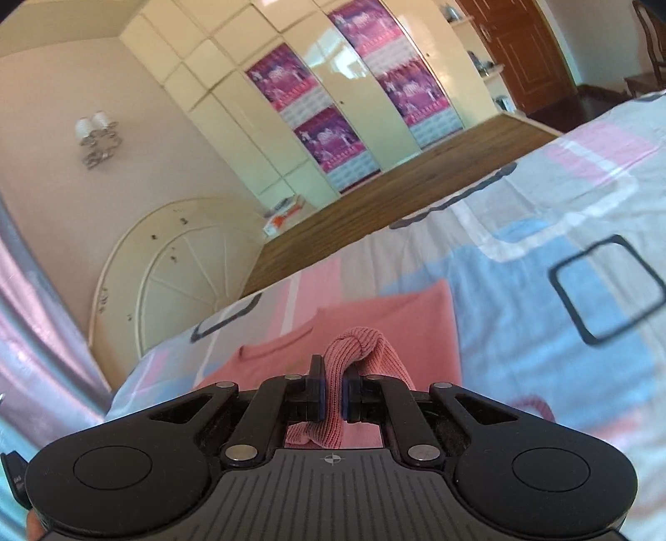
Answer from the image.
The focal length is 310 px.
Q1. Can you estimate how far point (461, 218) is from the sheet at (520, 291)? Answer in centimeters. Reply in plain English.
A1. 17.4 centimeters or so.

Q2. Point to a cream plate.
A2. I don't see the cream plate anywhere in the frame.

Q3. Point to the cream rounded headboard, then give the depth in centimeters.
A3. (175, 266), 143.8 centimeters

